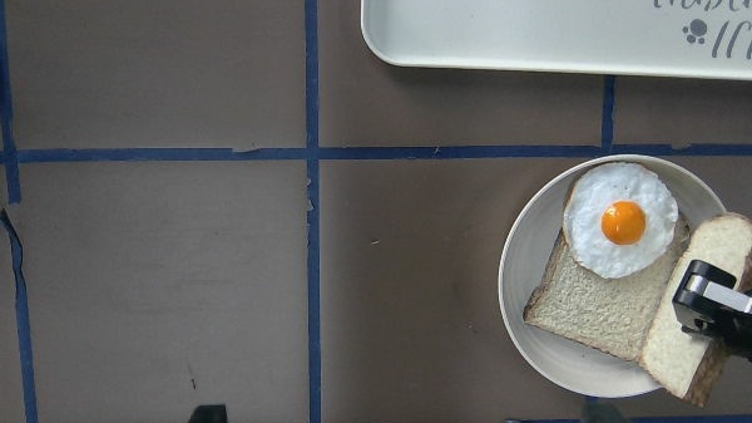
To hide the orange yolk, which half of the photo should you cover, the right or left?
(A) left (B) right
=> B
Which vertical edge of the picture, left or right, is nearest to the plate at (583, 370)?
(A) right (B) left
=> A
